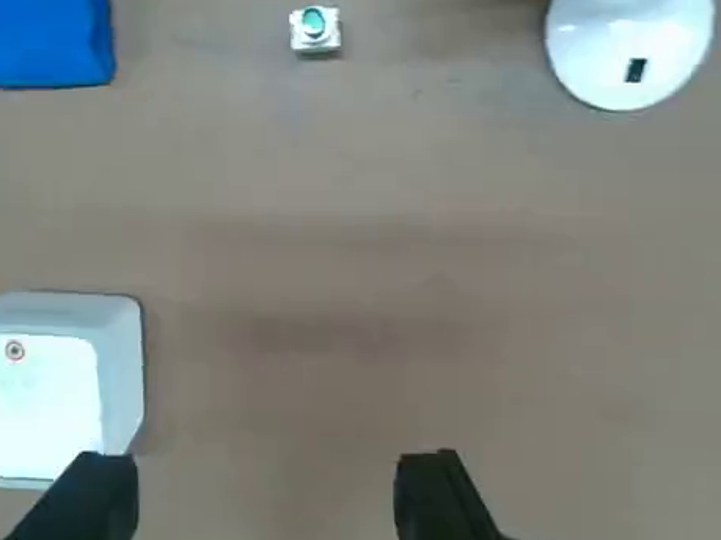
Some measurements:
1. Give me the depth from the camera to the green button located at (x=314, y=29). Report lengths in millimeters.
469 mm
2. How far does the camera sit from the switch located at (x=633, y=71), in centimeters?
54 cm
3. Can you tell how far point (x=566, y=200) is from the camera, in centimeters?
58 cm
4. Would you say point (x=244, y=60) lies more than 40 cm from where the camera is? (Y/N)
Y
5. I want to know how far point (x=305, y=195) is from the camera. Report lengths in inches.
22 in
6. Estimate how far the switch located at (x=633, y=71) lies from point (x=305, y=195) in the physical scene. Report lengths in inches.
12 in
